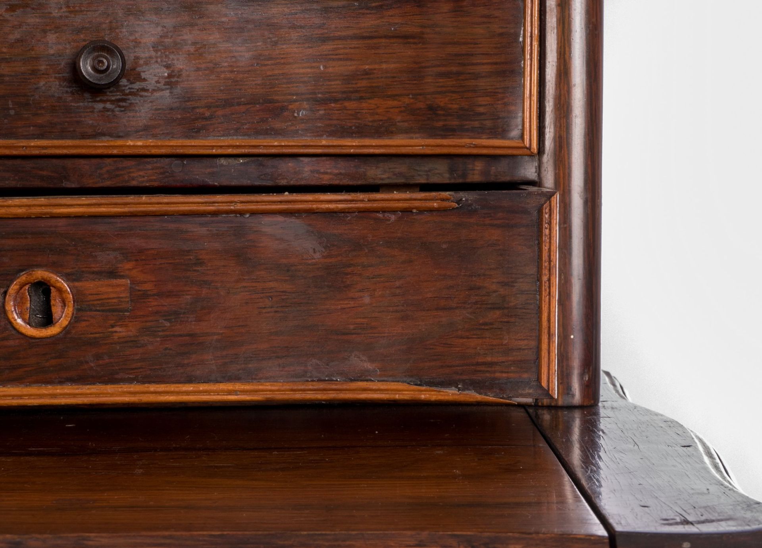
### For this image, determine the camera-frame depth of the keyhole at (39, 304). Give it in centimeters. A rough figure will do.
48 centimeters

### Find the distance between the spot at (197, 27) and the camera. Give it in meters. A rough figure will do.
0.48 meters

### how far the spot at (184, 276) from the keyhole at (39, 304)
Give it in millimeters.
67 millimeters

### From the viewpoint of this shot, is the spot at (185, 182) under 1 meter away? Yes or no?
Yes

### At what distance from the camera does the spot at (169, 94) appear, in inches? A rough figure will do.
19 inches

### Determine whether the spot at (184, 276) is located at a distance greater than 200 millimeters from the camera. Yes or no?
Yes

